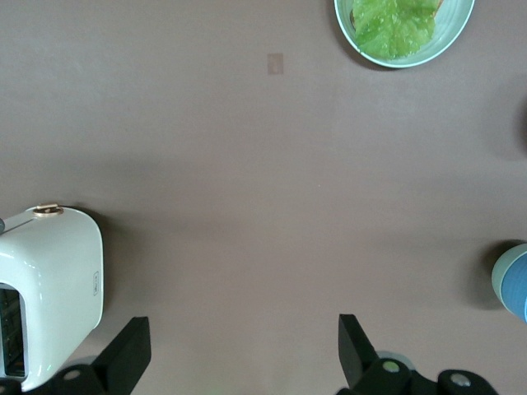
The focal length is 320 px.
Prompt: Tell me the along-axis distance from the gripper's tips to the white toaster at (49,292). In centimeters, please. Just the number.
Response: 23.9

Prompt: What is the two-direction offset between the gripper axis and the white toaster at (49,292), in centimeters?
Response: 27.0 to the left, 7.8 down

